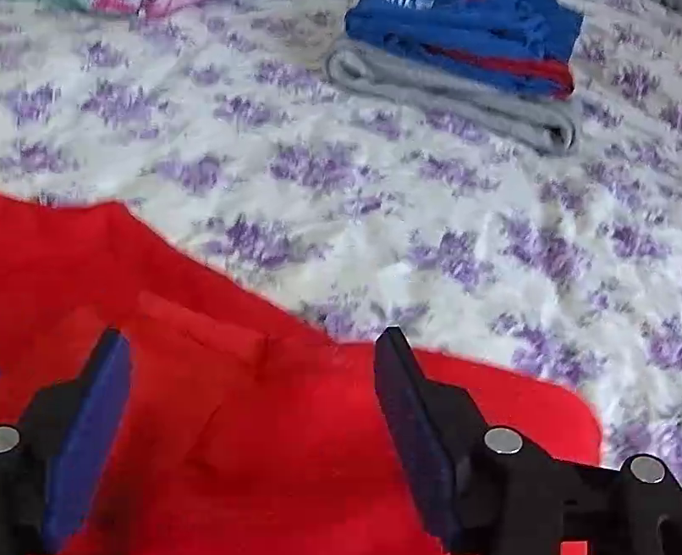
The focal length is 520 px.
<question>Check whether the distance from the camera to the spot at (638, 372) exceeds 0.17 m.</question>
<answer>Yes.</answer>
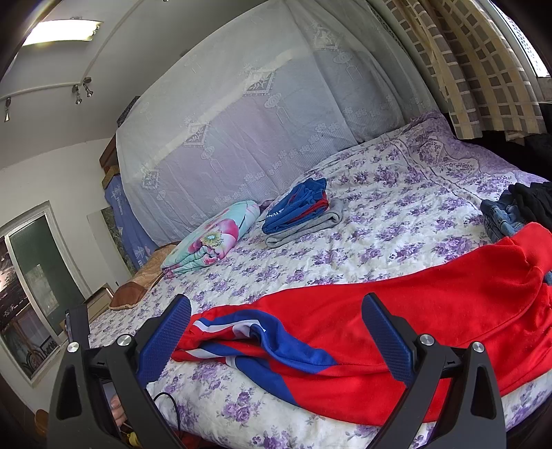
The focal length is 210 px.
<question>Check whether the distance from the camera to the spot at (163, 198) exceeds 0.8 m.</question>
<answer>Yes.</answer>
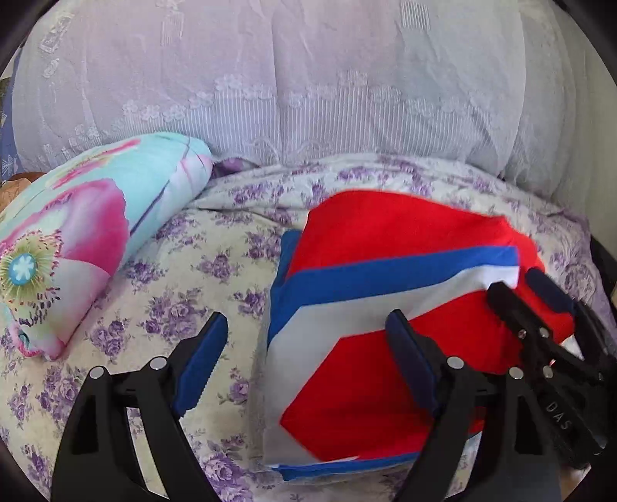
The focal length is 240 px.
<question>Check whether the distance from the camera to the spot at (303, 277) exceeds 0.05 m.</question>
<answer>Yes.</answer>
